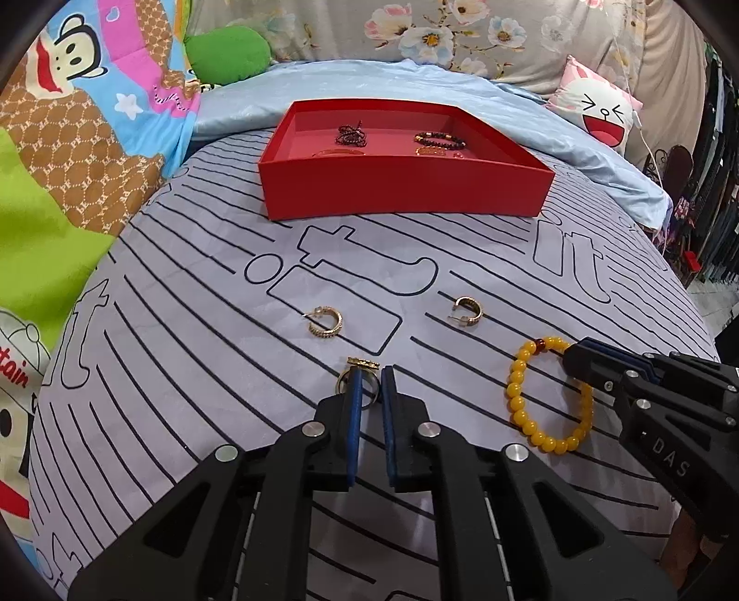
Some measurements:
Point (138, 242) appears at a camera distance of 18.4 cm.
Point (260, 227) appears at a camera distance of 19.8 cm.
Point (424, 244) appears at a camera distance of 19.2 cm.
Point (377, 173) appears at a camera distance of 18.2 cm.
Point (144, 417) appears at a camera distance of 10.2 cm.
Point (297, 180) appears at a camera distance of 17.8 cm.
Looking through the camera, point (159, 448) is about 9.4 cm away.
